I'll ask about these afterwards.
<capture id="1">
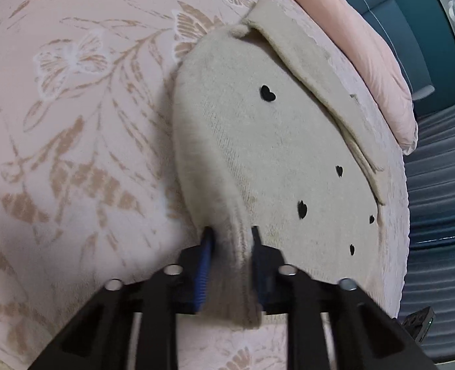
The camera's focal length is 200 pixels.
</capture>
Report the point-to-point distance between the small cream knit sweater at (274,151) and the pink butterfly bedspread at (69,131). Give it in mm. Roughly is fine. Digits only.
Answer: 169
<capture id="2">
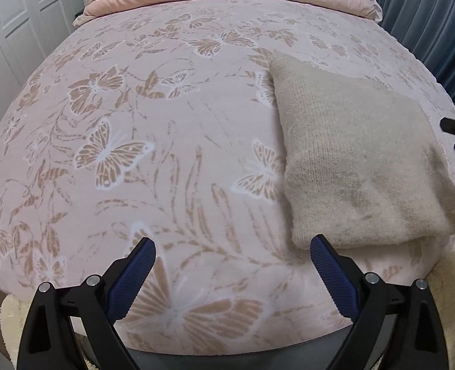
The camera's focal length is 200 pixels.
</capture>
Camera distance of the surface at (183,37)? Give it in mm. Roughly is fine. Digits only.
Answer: 360
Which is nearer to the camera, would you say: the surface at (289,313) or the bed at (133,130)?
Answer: surface at (289,313)
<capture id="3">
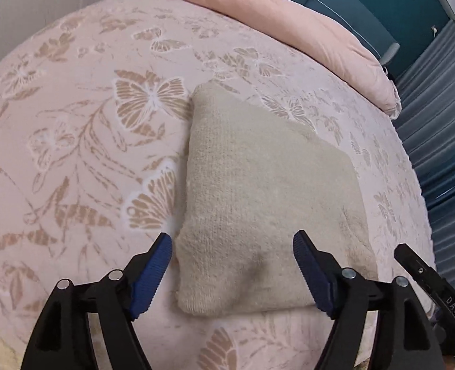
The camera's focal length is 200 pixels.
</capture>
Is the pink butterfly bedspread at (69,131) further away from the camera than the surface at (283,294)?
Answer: yes
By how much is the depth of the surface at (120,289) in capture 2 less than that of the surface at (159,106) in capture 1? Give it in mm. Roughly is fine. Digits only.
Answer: 64
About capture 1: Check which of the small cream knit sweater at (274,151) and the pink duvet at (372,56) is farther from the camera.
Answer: pink duvet
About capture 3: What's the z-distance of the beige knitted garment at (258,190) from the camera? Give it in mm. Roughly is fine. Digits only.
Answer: 166
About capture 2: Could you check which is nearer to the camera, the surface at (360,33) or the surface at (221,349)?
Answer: surface at (221,349)
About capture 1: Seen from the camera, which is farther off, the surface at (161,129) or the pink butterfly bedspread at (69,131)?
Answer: surface at (161,129)
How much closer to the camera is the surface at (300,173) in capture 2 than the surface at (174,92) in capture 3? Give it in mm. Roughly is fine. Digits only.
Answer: 117
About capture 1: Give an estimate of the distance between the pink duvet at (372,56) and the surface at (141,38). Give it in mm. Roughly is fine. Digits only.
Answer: 1005
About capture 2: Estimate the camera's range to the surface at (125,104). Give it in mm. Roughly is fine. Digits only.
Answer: 255
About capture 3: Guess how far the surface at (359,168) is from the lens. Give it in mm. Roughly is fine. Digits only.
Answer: 431
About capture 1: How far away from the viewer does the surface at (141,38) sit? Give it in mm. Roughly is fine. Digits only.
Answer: 130
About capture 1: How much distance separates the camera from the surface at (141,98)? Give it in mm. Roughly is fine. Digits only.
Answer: 126
